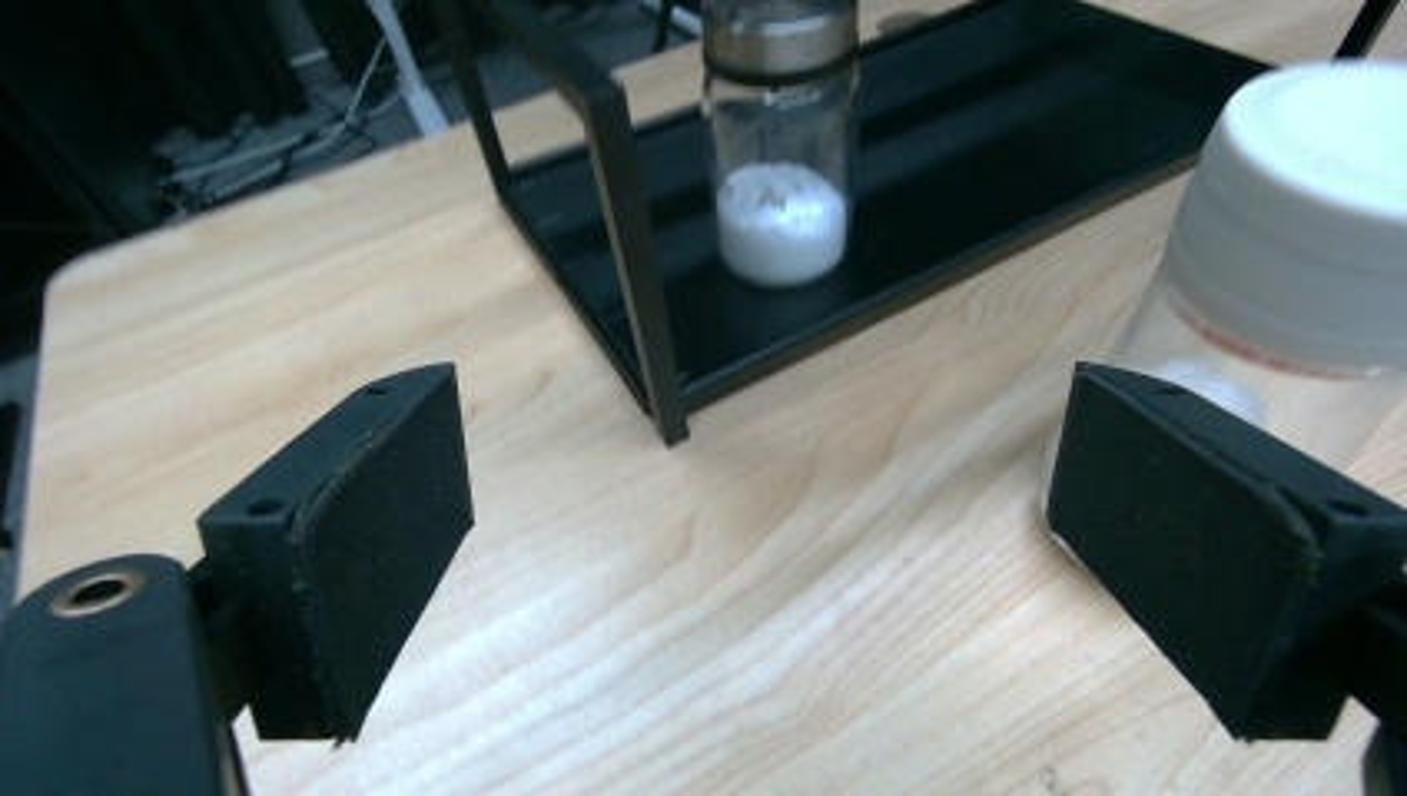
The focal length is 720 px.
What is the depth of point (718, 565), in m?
0.219
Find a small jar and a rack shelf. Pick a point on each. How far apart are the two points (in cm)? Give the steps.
Small jar: at (781, 140), depth ≈ 25.2 cm
Rack shelf: at (927, 200), depth ≈ 31.2 cm
Offset across the image ≈ 7.0 cm
Depth offset = 31.2 − 25.2 = 6.0 cm
Total distance = √(offset across the image² + depth offset²) = √(7.0² + 6.0²) = 9.2 cm
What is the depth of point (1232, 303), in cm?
13.3
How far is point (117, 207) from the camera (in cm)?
134.7
